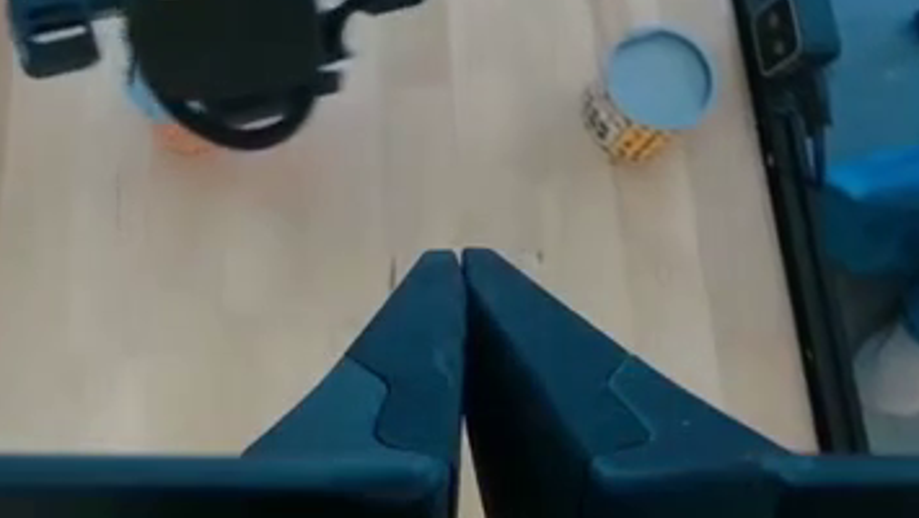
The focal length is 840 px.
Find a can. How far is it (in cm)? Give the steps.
Location: (651, 97)
Edge pixels: (595, 136), (701, 48)
Size in pixels = sqrt((701 - 595)^2 + (136 - 48)^2) = 138 px
True size ≈ 8.0 cm
Distance = focal length * true size / size in pixels = 840 * 8.0 / 138 = 48.7 cm
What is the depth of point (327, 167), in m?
0.524
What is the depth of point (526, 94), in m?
0.542
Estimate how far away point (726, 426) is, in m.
0.063
